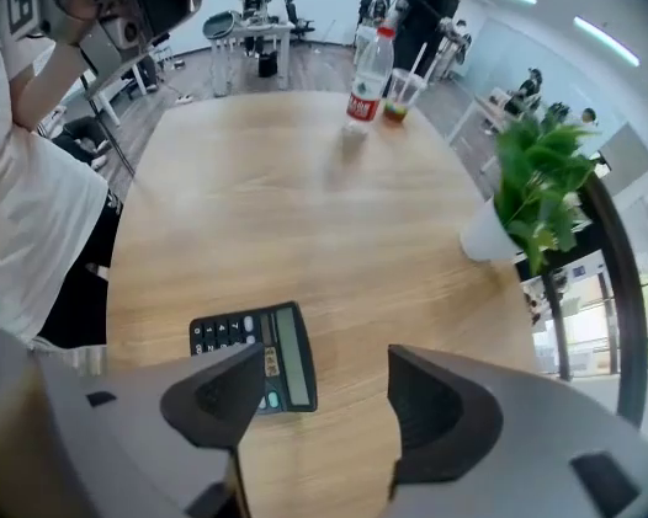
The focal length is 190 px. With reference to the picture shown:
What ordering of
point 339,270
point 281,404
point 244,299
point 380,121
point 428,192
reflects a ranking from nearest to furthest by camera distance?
1. point 281,404
2. point 244,299
3. point 339,270
4. point 428,192
5. point 380,121

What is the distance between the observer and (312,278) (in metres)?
0.251

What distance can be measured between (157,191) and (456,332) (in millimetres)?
564

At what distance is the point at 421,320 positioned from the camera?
0.257 m

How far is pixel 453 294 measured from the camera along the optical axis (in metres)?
0.281

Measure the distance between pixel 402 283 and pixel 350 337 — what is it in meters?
0.113

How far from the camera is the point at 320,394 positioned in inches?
8.03

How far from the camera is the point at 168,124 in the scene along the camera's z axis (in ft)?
0.998

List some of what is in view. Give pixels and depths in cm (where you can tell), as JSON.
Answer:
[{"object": "cup", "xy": [400, 95], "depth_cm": 36.4}, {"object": "potted plant", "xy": [532, 195]}, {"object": "calculator", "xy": [293, 358]}, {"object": "bottle", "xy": [368, 79]}]

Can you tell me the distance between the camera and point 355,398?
0.208m

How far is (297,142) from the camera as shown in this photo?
0.333 meters

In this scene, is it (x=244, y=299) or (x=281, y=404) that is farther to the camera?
(x=244, y=299)

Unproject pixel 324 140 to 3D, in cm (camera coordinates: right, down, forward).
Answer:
(0.2, -24.5, 34.7)

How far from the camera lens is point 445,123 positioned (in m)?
2.332

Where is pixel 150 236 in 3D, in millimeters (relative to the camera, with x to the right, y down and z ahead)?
(-268, -33, 225)

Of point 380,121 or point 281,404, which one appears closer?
point 281,404

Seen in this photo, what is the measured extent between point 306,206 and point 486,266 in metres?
0.376

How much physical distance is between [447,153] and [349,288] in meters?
0.489
